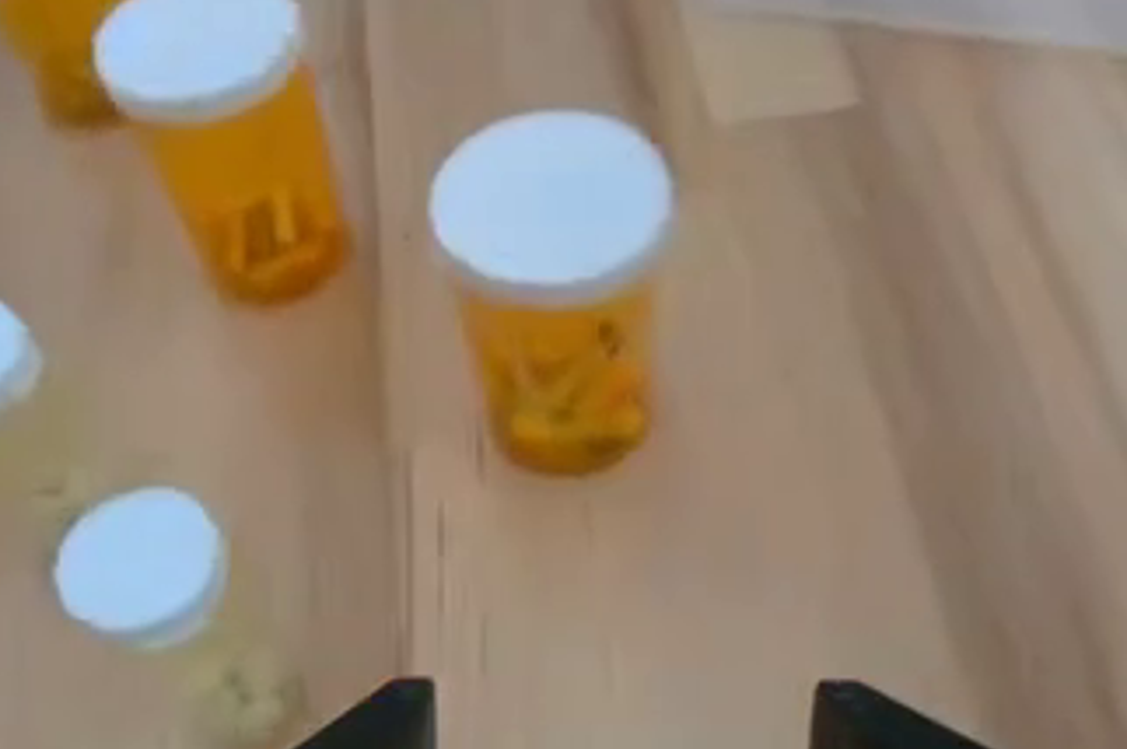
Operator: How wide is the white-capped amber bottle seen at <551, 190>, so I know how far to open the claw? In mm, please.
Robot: about 36 mm
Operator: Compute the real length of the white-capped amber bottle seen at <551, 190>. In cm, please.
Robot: about 7.6 cm
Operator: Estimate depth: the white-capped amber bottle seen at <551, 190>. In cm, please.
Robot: about 21.1 cm
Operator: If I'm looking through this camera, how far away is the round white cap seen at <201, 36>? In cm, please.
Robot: about 24.4 cm
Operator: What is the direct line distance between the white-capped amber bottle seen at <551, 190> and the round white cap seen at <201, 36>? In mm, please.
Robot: about 93 mm
